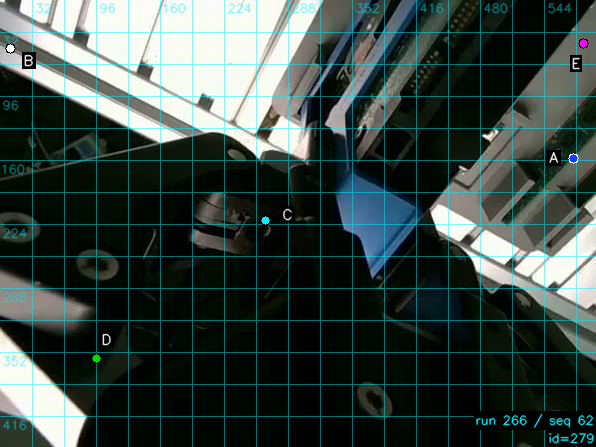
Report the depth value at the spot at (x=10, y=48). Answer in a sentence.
In camera coordinates, the spot at (x=10, y=48) has a depth of 0.279 m.

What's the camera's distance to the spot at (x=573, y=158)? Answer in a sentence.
The spot at (x=573, y=158) is at a depth of 0.279 m.

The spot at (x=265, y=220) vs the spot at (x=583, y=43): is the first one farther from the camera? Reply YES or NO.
NO.

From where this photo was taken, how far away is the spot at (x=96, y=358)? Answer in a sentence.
The distance from the camera to the spot at (x=96, y=358) comes out to 0.069 m.

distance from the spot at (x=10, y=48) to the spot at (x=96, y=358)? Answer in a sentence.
Measured point to point, the spot at (x=10, y=48) and the spot at (x=96, y=358) are 0.282 m apart.

